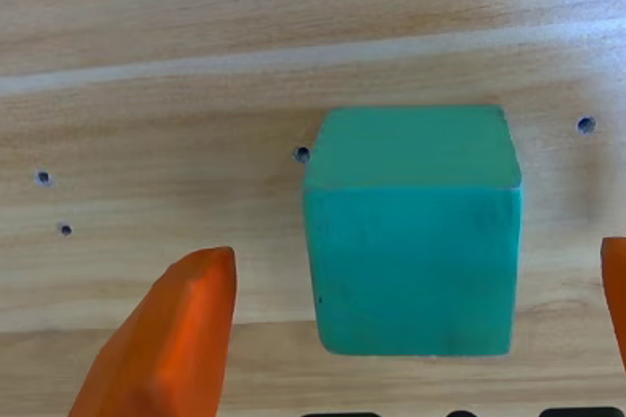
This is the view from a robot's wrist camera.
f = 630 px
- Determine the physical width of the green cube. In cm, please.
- Roughly 3.9 centimeters
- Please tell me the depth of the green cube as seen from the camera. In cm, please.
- Roughly 11.5 centimeters
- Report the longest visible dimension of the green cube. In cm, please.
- Roughly 5.5 centimeters
